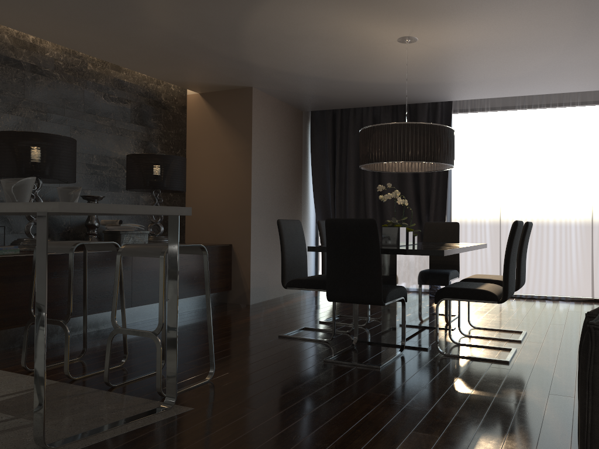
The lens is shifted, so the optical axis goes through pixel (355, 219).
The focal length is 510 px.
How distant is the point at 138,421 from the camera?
2.37 metres

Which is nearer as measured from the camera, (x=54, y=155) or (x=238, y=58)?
(x=54, y=155)

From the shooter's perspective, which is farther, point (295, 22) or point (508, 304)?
point (508, 304)

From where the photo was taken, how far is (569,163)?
21.2ft

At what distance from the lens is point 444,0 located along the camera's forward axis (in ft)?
11.8

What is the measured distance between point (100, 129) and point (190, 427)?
12.7 feet

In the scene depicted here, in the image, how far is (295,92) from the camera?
6.12 meters

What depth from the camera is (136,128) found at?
220 inches

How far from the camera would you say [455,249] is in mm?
3705

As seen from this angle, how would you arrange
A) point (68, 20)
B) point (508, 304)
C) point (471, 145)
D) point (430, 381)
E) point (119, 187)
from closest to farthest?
point (430, 381) < point (68, 20) < point (119, 187) < point (508, 304) < point (471, 145)

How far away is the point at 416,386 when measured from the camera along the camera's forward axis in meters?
2.95

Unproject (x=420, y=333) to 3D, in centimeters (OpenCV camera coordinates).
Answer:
(55, 98, 440)

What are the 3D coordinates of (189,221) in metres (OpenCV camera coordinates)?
(-2.02, 0.03, 6.26)

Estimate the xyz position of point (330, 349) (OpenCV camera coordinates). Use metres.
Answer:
(-0.19, 0.96, 3.81)

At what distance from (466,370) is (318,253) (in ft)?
14.8

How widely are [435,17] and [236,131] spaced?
2929 millimetres

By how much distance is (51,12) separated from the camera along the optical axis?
12.7 feet

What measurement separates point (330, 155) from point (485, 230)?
236 centimetres

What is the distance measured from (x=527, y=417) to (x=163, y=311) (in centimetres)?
191

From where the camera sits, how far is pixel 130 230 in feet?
16.1

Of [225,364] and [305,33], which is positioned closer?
[225,364]

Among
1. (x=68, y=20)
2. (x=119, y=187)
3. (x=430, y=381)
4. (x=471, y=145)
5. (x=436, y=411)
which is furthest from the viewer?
(x=471, y=145)

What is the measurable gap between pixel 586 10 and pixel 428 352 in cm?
275
